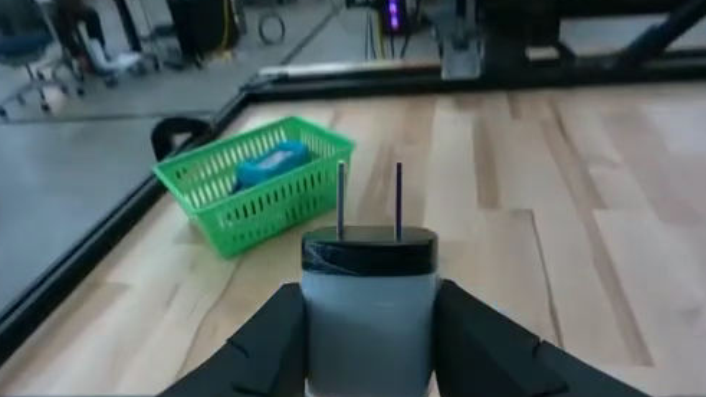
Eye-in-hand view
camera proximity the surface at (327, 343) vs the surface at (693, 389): the surface at (327, 343)
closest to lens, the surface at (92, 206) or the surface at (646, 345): the surface at (646, 345)
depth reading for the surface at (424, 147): 50.2 cm
